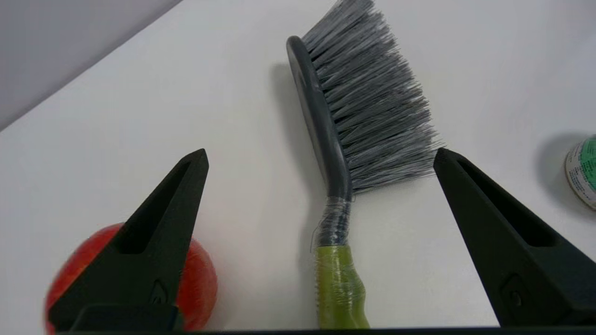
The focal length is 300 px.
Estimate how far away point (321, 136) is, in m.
0.193
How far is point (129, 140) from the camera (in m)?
0.256
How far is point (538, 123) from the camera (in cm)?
22.4
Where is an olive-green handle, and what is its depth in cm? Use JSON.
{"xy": [340, 286], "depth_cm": 16.5}
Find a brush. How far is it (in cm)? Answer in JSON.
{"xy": [363, 100], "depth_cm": 19.5}
